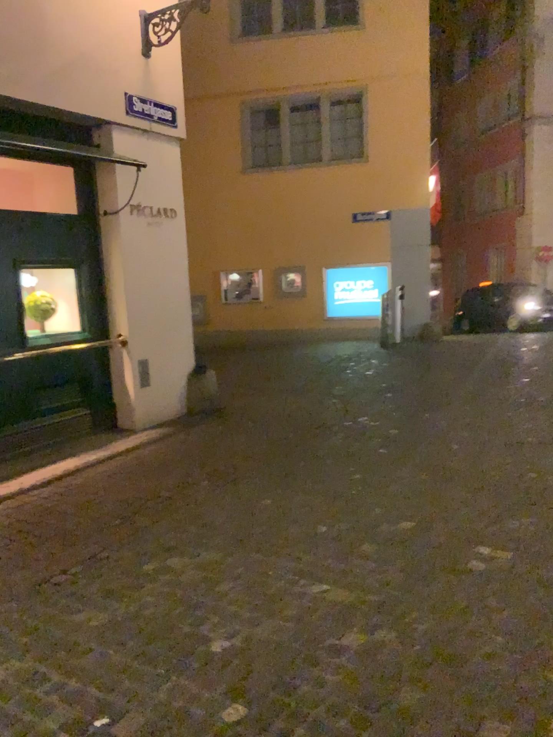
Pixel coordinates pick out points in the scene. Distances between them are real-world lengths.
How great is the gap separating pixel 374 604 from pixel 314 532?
87 cm

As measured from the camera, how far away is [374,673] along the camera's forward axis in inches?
91.7

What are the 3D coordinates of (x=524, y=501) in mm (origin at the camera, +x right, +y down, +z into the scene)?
(1559, 880, 3857)

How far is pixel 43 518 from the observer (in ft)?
13.6

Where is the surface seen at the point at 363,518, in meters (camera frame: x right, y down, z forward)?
(0.54, 0.97, 3.79)

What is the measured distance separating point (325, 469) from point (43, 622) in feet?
8.01

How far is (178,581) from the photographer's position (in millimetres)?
3145

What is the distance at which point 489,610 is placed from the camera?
2.70 meters

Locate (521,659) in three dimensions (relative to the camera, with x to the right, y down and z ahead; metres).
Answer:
(0.95, 1.15, 2.37)

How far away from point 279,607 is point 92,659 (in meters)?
0.83

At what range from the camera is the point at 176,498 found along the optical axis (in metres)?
4.37

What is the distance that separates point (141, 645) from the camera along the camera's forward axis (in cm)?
261

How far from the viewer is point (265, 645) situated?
2547 millimetres

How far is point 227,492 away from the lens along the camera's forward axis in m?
4.43

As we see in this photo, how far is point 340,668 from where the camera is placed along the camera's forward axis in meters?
2.37
